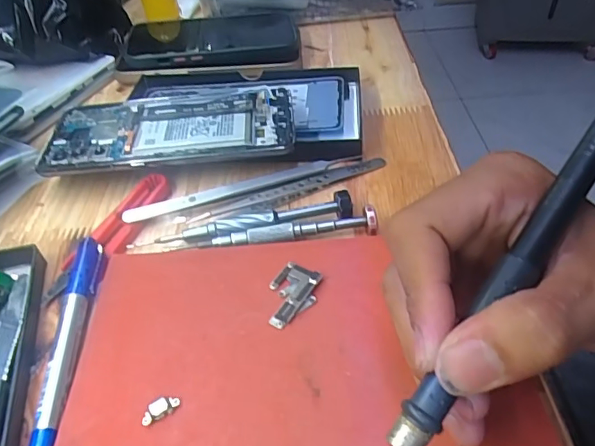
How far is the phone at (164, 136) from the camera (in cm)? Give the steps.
Opposite edges: (46, 145), (293, 123)
Real span parallel to the image plane ≈ 16.8 cm
Apparent span = √((293 - 46)² + (145 - 123)²) = 248 px
Focal length ≈ 490 px
Depth = focal length · real span / apparent span = 490 · 16.8 / 248 = 33.2 cm
